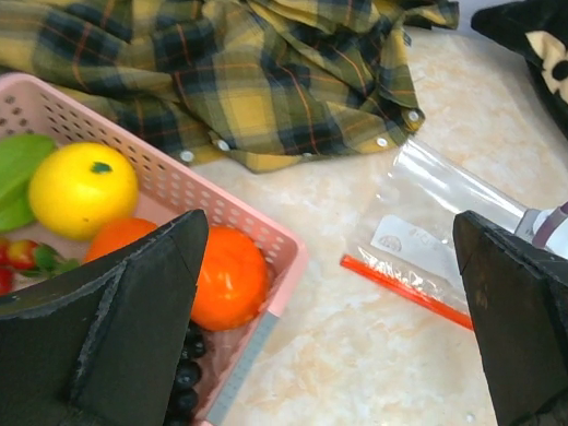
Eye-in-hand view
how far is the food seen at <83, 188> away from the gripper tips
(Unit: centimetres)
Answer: approx. 26.0 cm
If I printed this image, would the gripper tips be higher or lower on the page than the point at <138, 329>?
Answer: higher
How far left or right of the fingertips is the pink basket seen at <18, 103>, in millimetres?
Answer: left: 265 mm
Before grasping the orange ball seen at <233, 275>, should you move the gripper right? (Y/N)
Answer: N
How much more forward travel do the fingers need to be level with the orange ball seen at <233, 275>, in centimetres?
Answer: approx. 6.6 cm
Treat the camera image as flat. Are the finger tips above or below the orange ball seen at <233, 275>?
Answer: above
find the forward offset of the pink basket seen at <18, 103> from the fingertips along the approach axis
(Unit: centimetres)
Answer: approx. 18.7 cm
